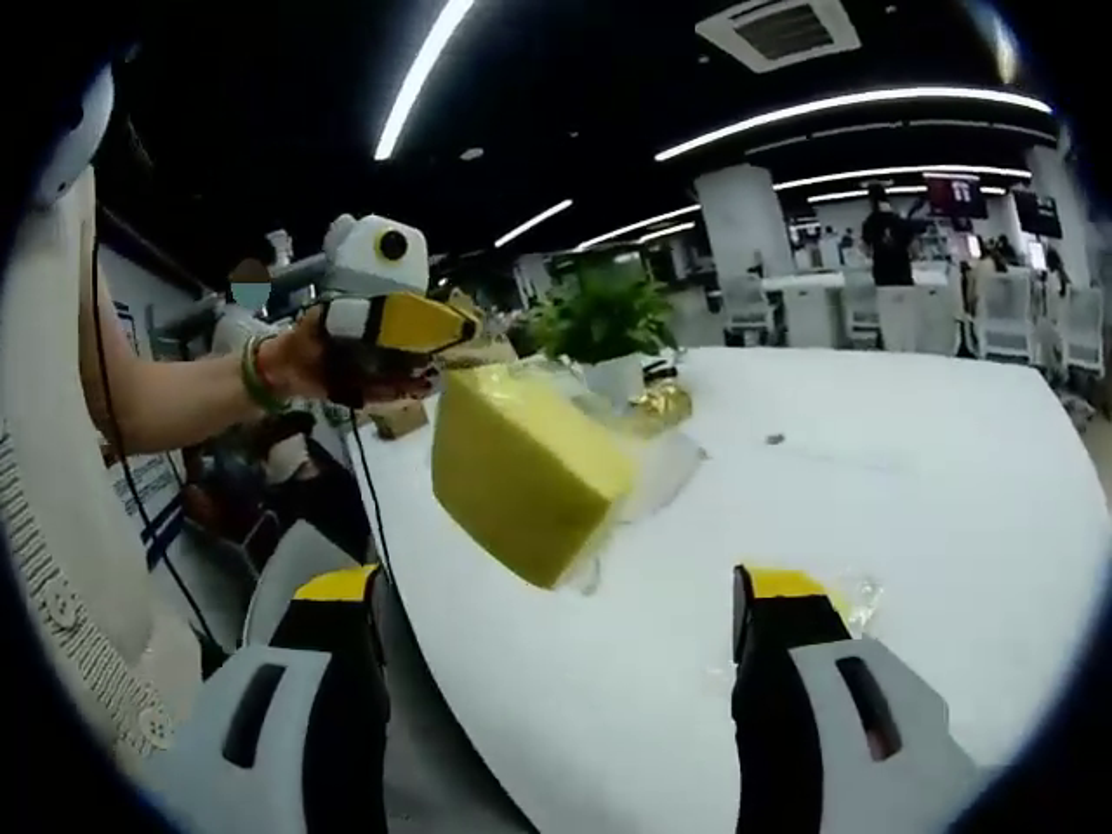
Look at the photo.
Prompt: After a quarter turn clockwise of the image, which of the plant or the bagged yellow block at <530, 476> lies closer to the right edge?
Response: the plant

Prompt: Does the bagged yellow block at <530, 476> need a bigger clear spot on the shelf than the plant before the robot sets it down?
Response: no

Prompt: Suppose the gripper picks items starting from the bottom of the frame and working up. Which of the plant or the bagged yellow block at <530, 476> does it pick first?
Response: the bagged yellow block

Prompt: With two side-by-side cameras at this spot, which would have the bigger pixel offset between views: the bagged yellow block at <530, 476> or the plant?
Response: the bagged yellow block

